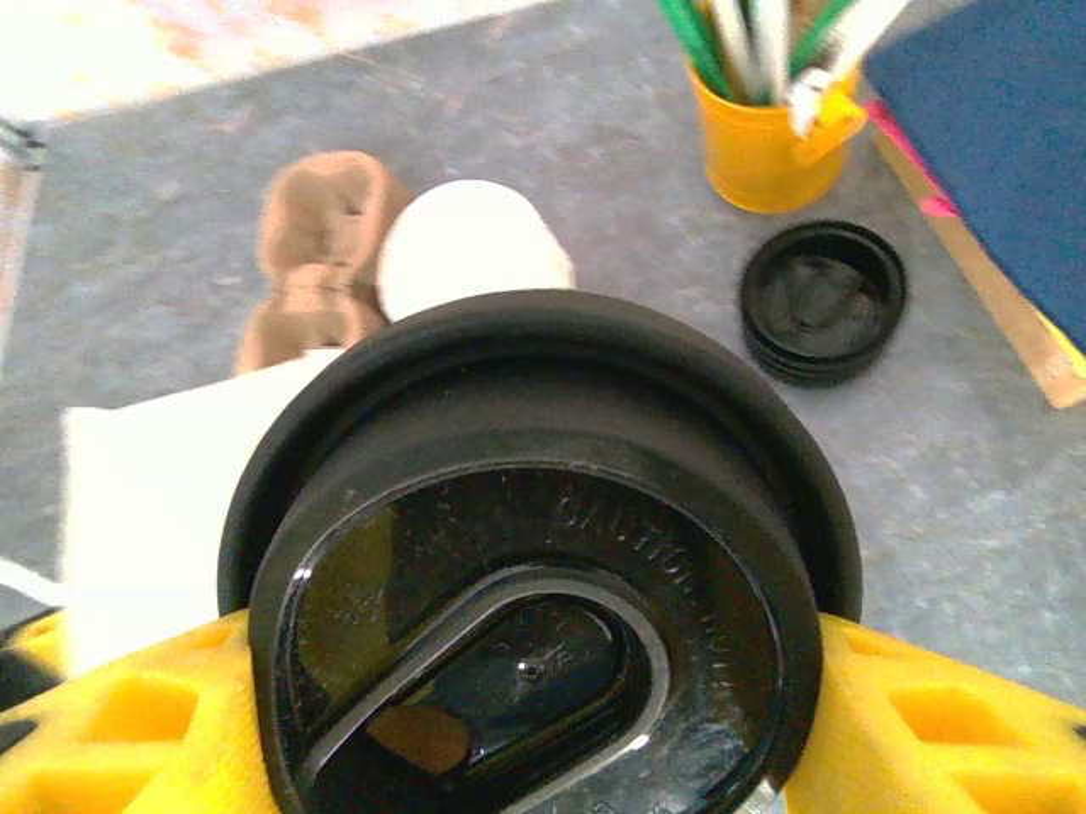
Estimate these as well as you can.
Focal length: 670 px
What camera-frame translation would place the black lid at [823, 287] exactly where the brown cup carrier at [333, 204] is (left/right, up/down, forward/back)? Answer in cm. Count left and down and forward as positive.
[+33.0, -9.0, +14.0]
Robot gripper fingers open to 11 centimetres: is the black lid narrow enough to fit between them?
Yes.
